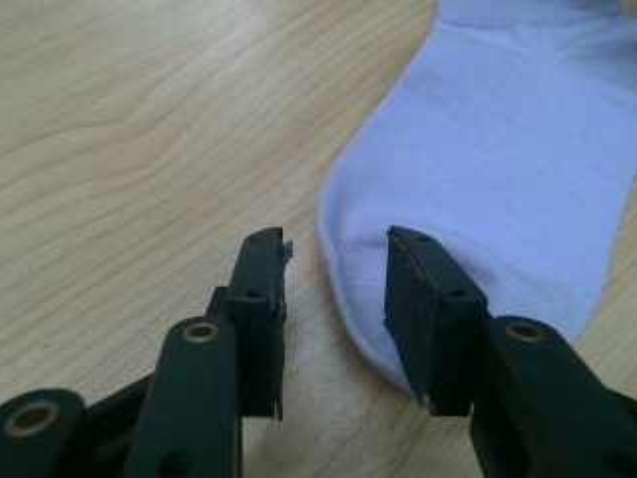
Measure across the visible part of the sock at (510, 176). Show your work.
True size ≈ 8.1 cm
Edges: (375, 116), (617, 223)
Size in pixels = √((617 − 375)² + (223 − 116)²) = 265 px
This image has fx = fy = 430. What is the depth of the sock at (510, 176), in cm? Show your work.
Distance = focal length × true size / size in pixels = 430 × 8.1 / 265 = 13.1 cm
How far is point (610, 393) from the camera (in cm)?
5.5
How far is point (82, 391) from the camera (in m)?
0.110
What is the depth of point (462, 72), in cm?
16.0
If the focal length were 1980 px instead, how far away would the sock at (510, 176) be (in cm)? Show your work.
Distance = focal length × true size / size in pixels = 1980 × 8.1 / 265 = 60.5 cm
